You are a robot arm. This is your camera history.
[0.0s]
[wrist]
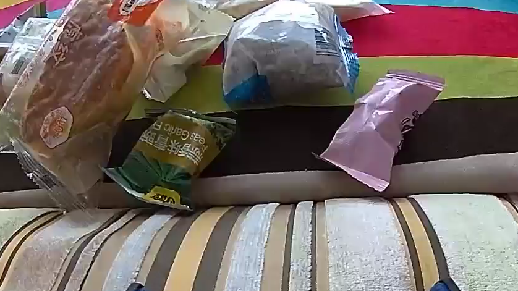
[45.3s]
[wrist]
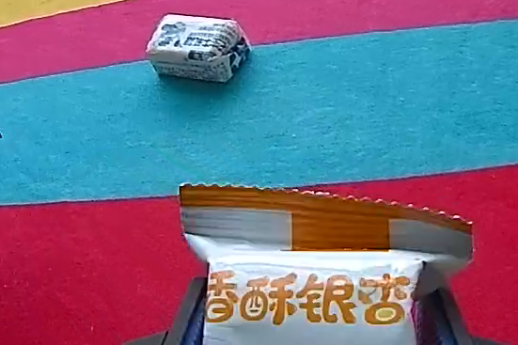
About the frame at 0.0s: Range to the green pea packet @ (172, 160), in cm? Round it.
17 cm.

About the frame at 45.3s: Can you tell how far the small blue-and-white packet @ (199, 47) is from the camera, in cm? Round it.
20 cm.

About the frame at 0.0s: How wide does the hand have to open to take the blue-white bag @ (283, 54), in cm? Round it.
6 cm.

